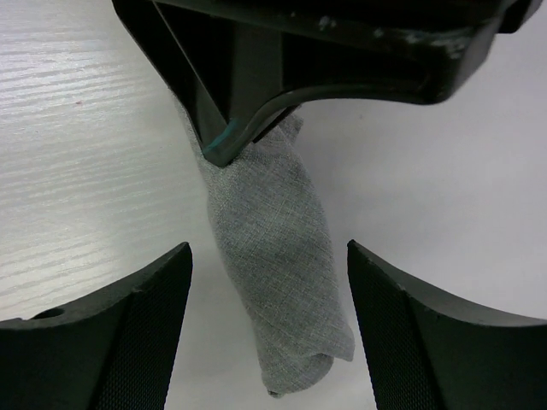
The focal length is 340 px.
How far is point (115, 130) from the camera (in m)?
0.17
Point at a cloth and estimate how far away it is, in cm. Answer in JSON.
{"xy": [268, 224], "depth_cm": 15.8}
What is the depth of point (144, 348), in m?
0.10
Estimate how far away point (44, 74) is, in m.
0.15
